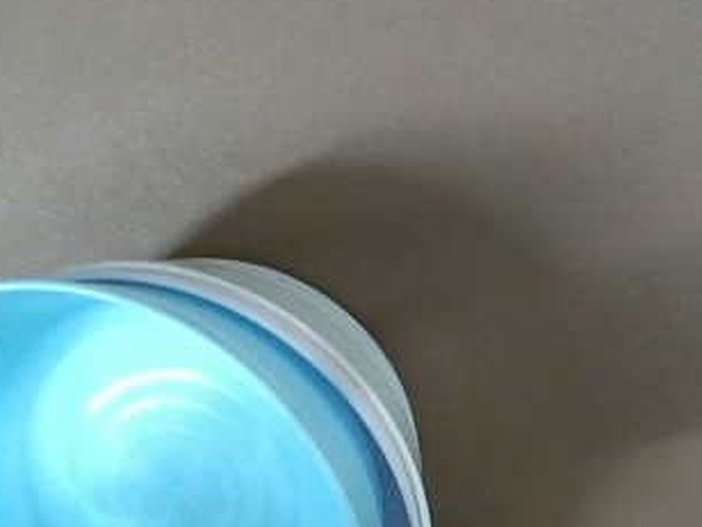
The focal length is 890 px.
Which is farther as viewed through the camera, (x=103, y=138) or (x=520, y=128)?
(x=103, y=138)

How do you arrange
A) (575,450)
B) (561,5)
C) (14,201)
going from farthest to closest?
(14,201) → (575,450) → (561,5)

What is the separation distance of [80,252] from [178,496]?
0.067m

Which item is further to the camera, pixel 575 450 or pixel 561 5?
pixel 575 450

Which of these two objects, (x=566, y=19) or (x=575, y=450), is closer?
(x=566, y=19)

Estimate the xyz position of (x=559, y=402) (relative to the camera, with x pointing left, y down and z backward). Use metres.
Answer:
(-0.050, 0.033, -0.206)

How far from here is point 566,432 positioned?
207 mm

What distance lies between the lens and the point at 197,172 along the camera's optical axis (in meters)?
0.214

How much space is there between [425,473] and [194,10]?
12.3 centimetres

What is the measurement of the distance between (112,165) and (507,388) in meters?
0.109

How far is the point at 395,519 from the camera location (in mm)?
168

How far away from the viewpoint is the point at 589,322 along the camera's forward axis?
0.653 ft

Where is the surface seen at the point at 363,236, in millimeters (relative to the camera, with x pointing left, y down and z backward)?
(-3, -6, -208)

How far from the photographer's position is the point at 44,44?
216mm

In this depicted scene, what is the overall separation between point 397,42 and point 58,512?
0.434 ft

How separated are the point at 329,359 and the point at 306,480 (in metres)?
0.043

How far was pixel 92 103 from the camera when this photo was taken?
0.711 feet

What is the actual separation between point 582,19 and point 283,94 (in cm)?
6.8

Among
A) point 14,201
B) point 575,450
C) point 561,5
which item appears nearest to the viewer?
point 561,5

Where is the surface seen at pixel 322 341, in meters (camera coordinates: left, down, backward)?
(0.005, 0.015, -0.166)

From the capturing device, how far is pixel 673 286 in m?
0.192

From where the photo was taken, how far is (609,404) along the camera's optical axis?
0.203 meters

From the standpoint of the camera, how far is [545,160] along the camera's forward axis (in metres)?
0.192
